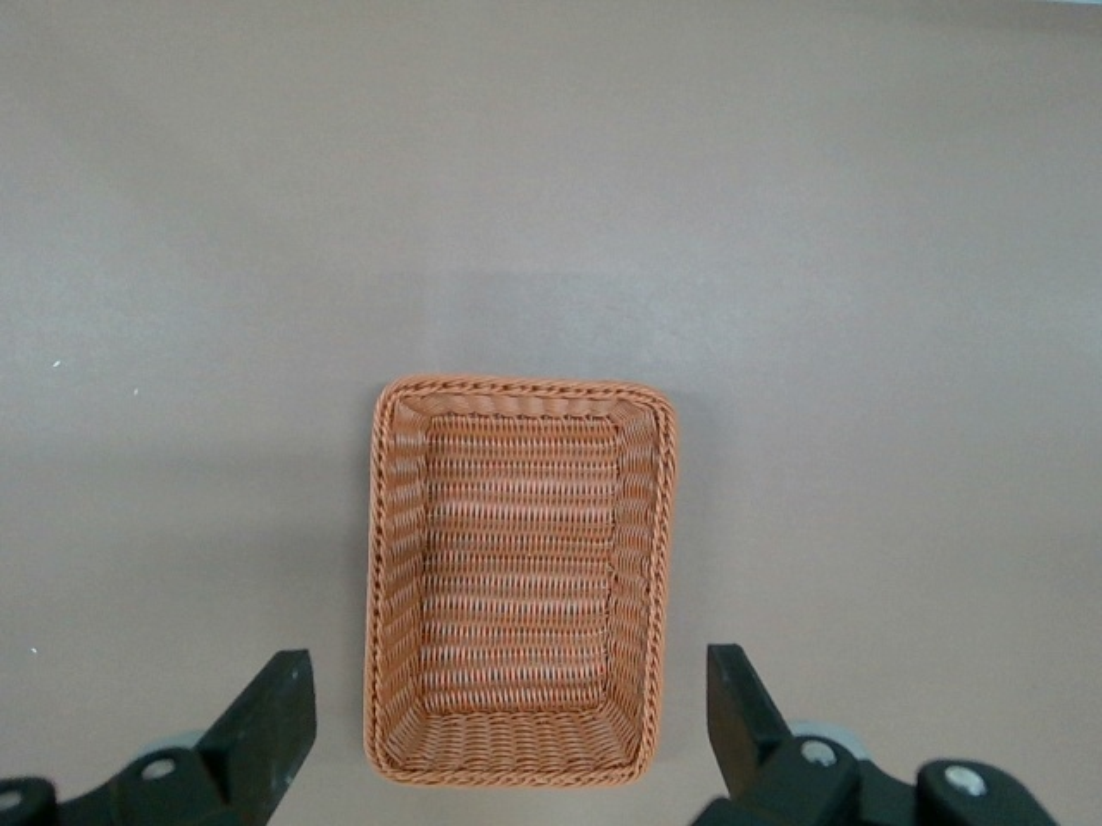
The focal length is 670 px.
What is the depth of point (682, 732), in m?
0.618
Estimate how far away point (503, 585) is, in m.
0.602
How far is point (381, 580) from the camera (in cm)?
54.4
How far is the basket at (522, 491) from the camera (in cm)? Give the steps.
Actual size ~ 33.5 cm
Edge pixels: (513, 783), (525, 381)
Size in pixels = sqrt((525 - 513)**2 + (783 - 381)**2) = 402 px
Distance from the camera = focal length * actual size / size in pixels = 670 * 33.5 / 402 = 55.8 cm
